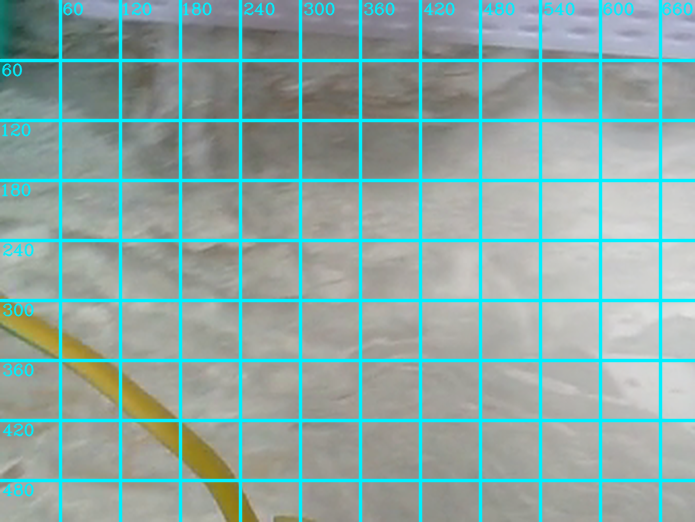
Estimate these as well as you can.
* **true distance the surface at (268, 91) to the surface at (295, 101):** 1 centimeter
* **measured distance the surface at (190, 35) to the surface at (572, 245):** 16 centimeters
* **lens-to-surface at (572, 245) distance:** 28 centimeters
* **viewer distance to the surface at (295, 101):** 30 centimeters
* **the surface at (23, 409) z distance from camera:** 30 centimeters
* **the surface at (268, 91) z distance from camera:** 30 centimeters
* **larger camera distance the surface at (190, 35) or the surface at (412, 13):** The surface at (190, 35)
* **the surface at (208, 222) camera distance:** 30 centimeters
